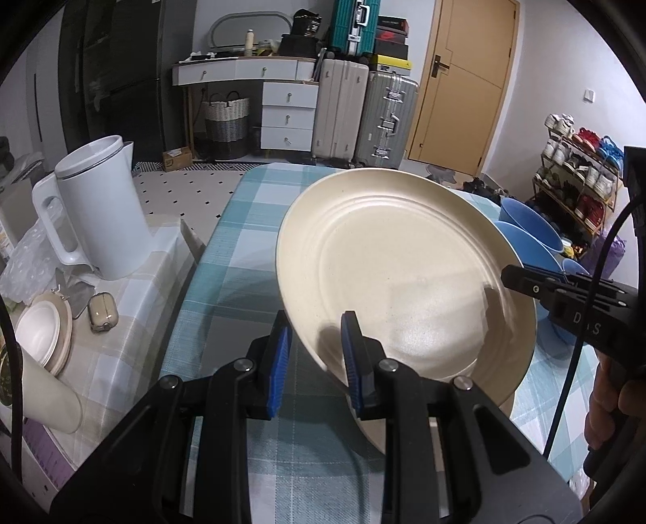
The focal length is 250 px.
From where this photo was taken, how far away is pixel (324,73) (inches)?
60.2
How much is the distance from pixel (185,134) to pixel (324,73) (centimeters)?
141.8
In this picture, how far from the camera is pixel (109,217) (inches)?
13.1
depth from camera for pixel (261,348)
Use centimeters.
8.8
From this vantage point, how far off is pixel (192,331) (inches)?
10.1
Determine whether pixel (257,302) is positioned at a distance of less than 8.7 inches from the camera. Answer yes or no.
no
